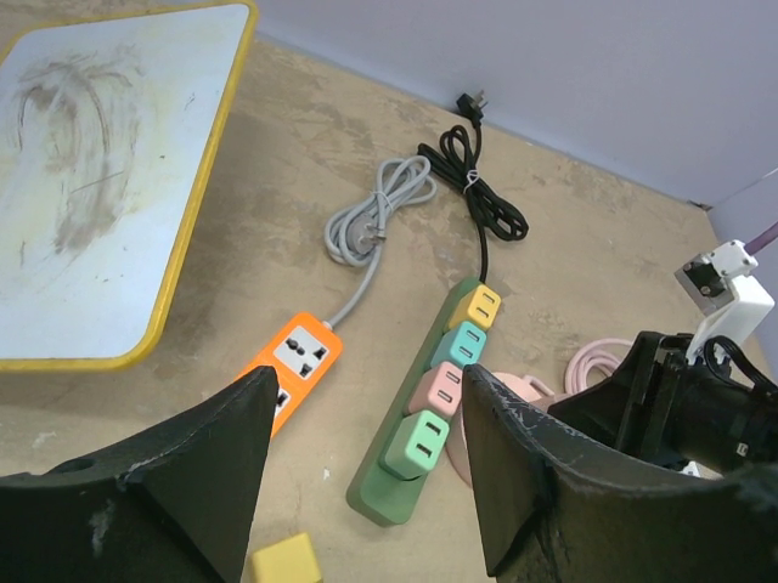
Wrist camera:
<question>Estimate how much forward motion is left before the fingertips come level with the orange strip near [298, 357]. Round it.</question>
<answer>Approximately 13 cm.</answer>
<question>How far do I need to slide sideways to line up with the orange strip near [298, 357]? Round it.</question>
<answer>Left 7 cm.</answer>
